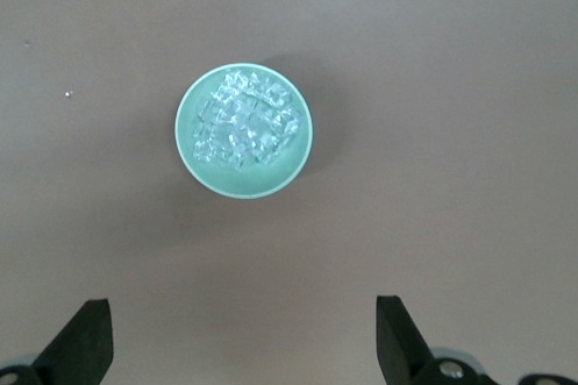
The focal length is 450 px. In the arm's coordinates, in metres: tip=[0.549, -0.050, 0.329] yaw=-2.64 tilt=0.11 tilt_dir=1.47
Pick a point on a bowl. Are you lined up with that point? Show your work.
Bowl: pixel (298, 161)
Spot straight below the gripper: (278, 138)
Gap right in the picture ≈ 0.019 m
Gap up in the picture ≈ -0.019 m
Picture right, in the arm's axes = (cos(yaw), sin(yaw)) = (cos(-2.64), sin(-2.64)) = (-0.877, -0.481)
Picture up, in the arm's axes = (-sin(yaw), cos(yaw)) = (0.481, -0.877)
Move = gap right * picture right + gap up * picture up = 0.019 * (-0.877, -0.481) + (-0.019) * (0.481, -0.877) = (-0.026, 0.008) m
Target = tip + move = (0.549, -0.050) + (-0.026, 0.008) = (0.523, -0.042) m
Distance to move = sqrt((-0.026)^2 + 0.008^2) = 0.027 m
Lined up (within 0.02 m)? 0.027 >= 0.02, so no
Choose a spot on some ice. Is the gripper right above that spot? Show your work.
Ice: pixel (243, 128)
Spot straight below the gripper: (278, 138)
Gap right in the picture ≈ -0.036 m
Gap up in the picture ≈ 0.012 m
Picture right, in the arm's axes = (cos(yaw), sin(yaw)) = (cos(-2.64), sin(-2.64)) = (-0.877, -0.481)
Picture up, in the arm's axes = (-sin(yaw), cos(yaw)) = (0.481, -0.877)
Move = gap right * picture right + gap up * picture up = -0.036 * (-0.877, -0.481) + 0.012 * (0.481, -0.877) = (0.037, 0.007) m
Target = tip + move = (0.549, -0.050) + (0.037, 0.007) = (0.586, -0.043) m
Distance to move = sqrt(0.037^2 + 0.007^2) = 0.038 m
Lined up (within 0.02 m)? 0.038 >= 0.02, so no
